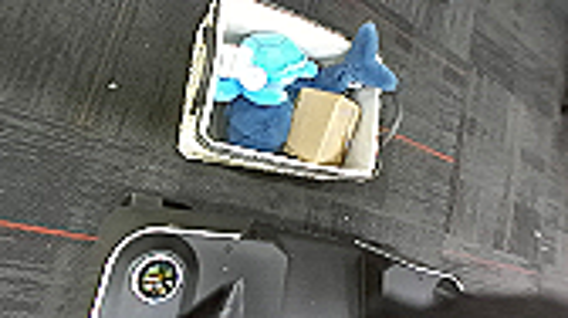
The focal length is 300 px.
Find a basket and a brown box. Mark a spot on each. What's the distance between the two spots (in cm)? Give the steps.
Basket: pixel (201, 109), depth ≈ 50.6 cm
Brown box: pixel (319, 126), depth ≈ 57.8 cm
Difference in the image plane ≈ 20.8 cm
Depth difference = 57.8 - 50.6 = 7.2 cm
Straight-line distance = √(difference in the image plane² + depth difference²) = √(20.8² + 7.2²) = 22.0 cm
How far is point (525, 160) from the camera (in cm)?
125.4
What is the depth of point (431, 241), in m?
0.98
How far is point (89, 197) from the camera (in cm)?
56.6
